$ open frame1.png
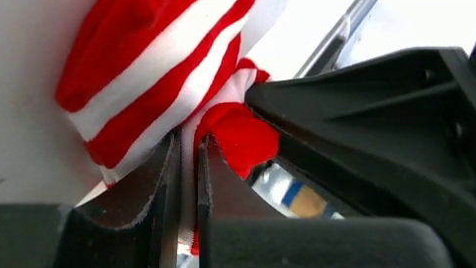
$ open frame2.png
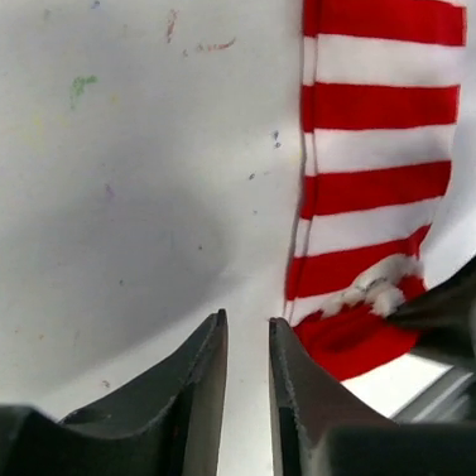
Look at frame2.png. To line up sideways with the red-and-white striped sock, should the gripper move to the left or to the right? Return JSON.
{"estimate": "right"}

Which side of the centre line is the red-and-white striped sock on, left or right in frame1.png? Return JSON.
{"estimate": "left"}

